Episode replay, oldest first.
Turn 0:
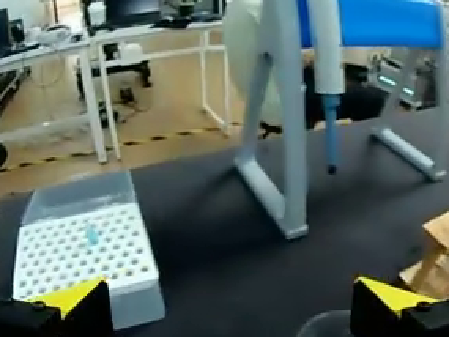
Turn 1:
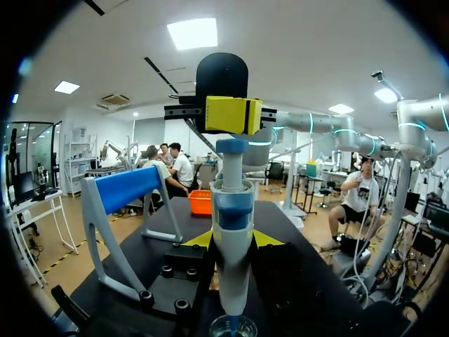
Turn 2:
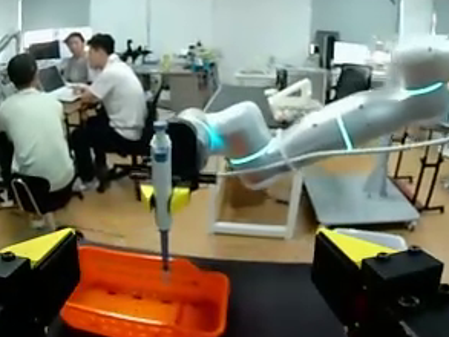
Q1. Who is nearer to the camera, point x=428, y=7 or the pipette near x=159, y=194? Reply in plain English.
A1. The pipette near x=159, y=194 is nearer the lens.

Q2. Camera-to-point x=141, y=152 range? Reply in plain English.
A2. Close to 2.372 meters.

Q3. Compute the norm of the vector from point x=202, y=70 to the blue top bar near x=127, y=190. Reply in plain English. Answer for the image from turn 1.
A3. About 0.281 meters.

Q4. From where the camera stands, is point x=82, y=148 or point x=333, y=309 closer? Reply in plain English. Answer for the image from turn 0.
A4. Point x=333, y=309 is in front.

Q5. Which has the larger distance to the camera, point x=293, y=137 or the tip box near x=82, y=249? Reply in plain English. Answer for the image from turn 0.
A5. It would be point x=293, y=137.

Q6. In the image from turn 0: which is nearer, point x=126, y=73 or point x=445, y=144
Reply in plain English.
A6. Point x=445, y=144, by the look of it.

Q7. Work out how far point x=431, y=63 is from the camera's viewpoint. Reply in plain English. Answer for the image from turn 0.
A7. Approximately 2.410 meters.

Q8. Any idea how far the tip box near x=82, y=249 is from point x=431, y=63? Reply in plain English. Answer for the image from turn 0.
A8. My estimate is 3.033 meters.

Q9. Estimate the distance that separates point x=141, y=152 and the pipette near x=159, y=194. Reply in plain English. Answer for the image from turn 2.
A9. They're about 2.037 meters apart.

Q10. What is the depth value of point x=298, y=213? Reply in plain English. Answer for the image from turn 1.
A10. That's 2.428 meters.

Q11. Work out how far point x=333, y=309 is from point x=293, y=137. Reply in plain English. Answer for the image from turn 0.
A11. roughly 0.178 meters

